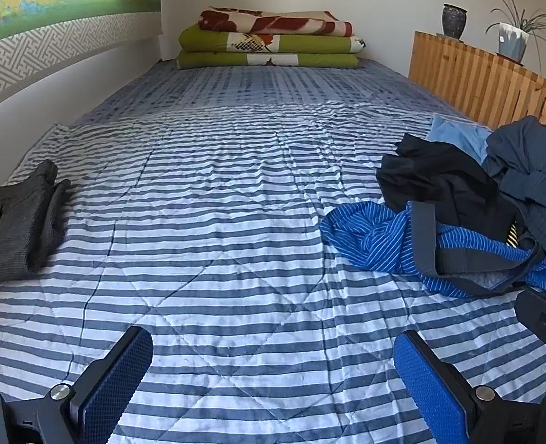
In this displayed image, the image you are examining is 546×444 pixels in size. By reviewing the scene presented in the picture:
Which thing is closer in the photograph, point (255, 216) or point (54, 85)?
point (255, 216)

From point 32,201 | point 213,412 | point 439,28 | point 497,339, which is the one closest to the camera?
point 213,412

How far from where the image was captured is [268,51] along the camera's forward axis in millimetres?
1242

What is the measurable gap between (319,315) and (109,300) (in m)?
0.23

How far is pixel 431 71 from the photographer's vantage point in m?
1.10

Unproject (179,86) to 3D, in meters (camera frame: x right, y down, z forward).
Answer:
(-0.361, -0.530, 1.004)

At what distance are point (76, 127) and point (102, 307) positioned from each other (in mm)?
709

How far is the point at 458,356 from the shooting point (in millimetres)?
226

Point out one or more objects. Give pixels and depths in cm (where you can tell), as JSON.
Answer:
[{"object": "vase", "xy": [454, 21], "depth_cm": 94.1}, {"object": "grey waistband", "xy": [428, 243], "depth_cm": 28.3}, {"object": "wooden slatted rail", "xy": [509, 96]}, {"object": "black garment", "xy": [433, 181], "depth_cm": 39.3}, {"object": "striped quilt", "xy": [224, 252], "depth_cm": 33.8}]

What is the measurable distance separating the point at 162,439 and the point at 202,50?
59.00 inches

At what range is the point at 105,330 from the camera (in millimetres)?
251

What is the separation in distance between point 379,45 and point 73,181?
193.9cm

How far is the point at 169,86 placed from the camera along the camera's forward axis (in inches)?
40.30

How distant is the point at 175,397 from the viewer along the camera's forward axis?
20.6cm

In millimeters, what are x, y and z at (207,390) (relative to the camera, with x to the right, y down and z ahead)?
(-56, 143, 215)

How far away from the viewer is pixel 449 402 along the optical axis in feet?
0.20

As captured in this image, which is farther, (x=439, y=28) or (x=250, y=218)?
(x=439, y=28)

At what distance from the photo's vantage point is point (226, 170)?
1.571 ft
